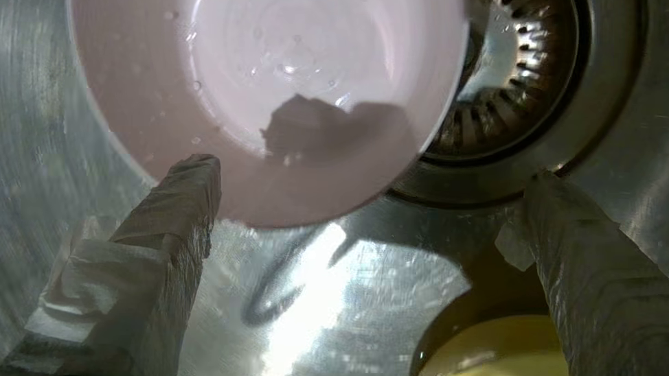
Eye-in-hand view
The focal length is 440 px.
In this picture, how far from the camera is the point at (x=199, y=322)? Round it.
0.21 m
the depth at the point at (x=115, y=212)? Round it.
0.21 m
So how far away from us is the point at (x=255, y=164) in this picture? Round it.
0.17 m
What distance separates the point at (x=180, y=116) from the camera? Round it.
0.16 m
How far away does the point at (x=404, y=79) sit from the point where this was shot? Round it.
0.16 m
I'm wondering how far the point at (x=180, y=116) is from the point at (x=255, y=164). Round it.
0.03 m
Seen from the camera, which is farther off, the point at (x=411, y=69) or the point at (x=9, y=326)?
The point at (x=9, y=326)
